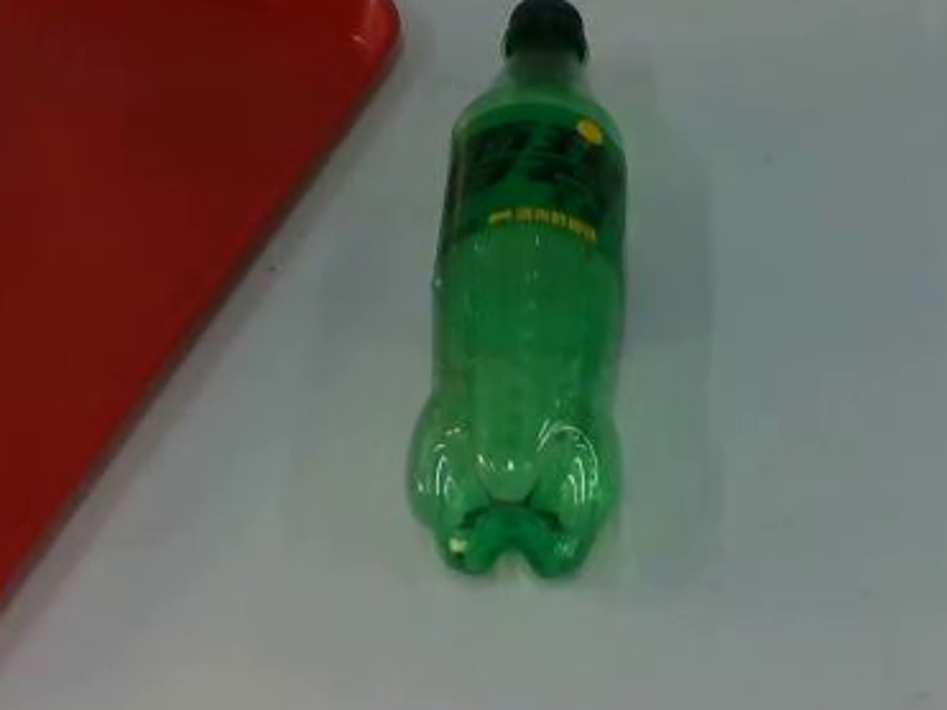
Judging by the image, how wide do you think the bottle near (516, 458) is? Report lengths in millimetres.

58 millimetres

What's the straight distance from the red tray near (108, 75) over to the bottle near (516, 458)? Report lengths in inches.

11.8 inches

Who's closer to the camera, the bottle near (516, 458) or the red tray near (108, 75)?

the bottle

